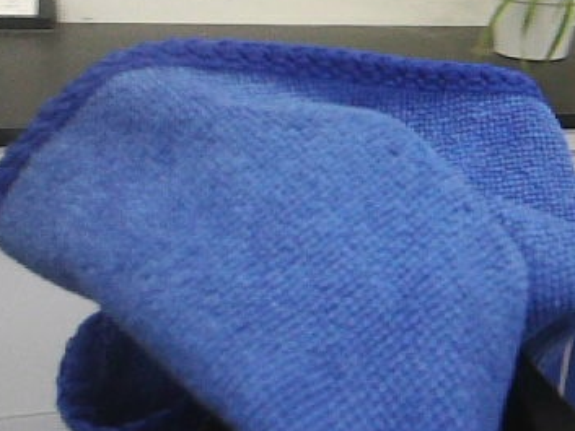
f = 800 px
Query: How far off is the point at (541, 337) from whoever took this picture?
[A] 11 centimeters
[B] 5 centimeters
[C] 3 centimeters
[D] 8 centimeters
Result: [A]
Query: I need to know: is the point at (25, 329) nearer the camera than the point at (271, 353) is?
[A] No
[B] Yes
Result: [A]
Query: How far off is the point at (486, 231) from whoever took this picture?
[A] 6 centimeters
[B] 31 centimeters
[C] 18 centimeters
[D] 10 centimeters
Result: [D]
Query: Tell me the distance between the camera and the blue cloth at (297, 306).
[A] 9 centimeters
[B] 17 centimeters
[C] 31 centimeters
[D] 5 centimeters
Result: [A]
